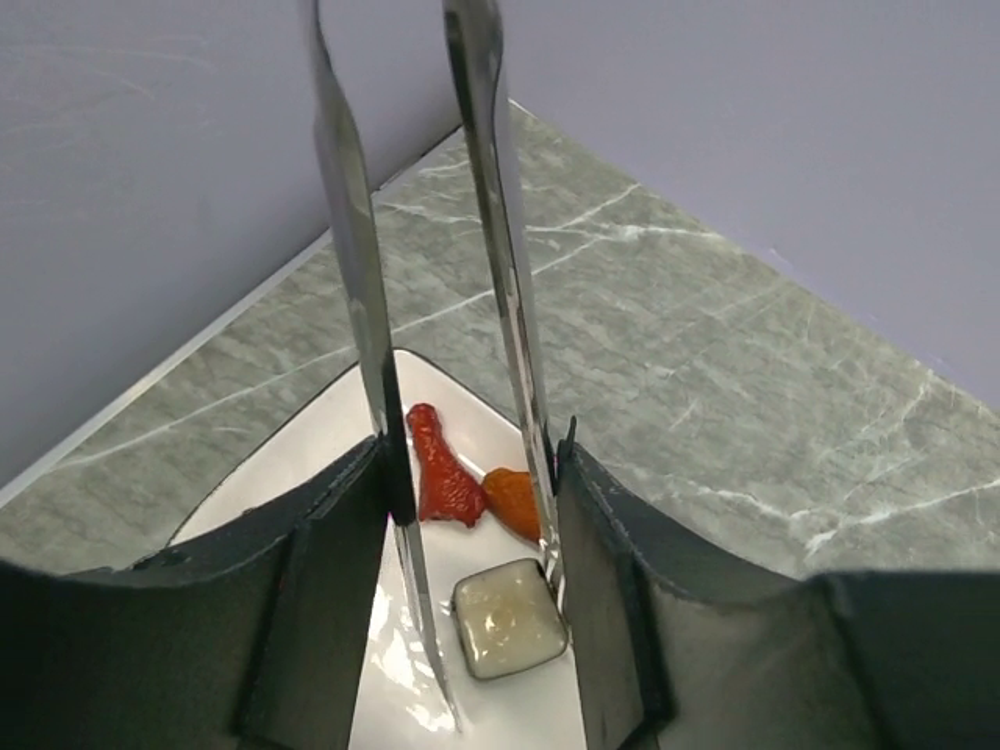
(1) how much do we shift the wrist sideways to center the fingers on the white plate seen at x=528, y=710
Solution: right: 19 mm
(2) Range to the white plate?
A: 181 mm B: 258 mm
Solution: B
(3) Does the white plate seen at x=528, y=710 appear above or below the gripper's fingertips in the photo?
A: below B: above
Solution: A
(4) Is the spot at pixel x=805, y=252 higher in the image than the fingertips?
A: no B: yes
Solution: B
